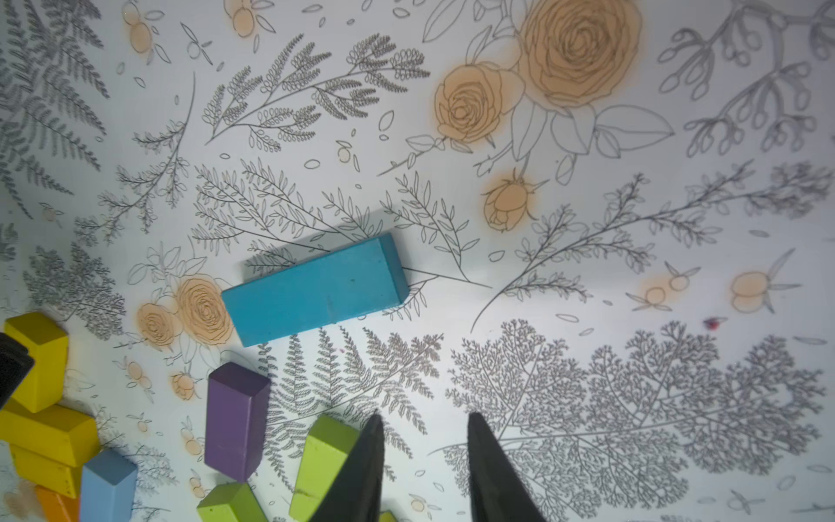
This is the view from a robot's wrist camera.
What is the two-direction offset between the gripper axis and the short lime green block near column 230, row 504 in mm?
left by 120 millimetres; down by 120 millimetres

Please report the distance between the fingertips and the purple block near column 239, row 388. In mm, please.
approx. 119 millimetres

Is the short lime green block near column 230, row 504 still farther away than 20 millimetres along the line the tool tip is pointing? Answer yes or no.
yes

